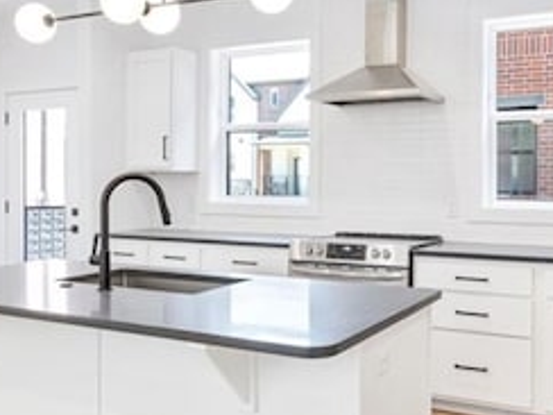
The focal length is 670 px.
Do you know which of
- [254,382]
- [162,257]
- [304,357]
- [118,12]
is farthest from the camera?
[162,257]

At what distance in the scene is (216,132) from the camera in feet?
17.7

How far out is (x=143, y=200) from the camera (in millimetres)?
5748

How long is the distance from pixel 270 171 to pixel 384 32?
1440 mm

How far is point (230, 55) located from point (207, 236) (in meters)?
1.59

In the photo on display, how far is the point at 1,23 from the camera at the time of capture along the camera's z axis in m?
6.38

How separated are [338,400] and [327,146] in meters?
3.07

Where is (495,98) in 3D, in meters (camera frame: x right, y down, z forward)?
(1.44, -0.71, 4.27)

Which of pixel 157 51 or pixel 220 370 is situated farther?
pixel 157 51

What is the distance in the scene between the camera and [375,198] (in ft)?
15.2

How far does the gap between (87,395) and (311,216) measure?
8.89 feet

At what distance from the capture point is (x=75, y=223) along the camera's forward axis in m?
5.68

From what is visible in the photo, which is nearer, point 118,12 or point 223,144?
point 118,12

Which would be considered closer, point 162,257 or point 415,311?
point 415,311

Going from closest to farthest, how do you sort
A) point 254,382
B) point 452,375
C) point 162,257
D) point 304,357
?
point 304,357, point 254,382, point 452,375, point 162,257

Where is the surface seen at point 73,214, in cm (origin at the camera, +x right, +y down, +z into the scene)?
(-170, 5, 585)

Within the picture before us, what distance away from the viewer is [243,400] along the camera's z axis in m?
2.07

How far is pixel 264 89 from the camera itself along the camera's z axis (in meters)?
5.28

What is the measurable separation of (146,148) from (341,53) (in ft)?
5.62

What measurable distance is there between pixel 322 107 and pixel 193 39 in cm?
133

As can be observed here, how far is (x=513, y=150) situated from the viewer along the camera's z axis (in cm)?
422

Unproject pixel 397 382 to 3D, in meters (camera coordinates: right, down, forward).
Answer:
(0.40, 0.56, 2.15)

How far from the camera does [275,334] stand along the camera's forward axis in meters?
1.80
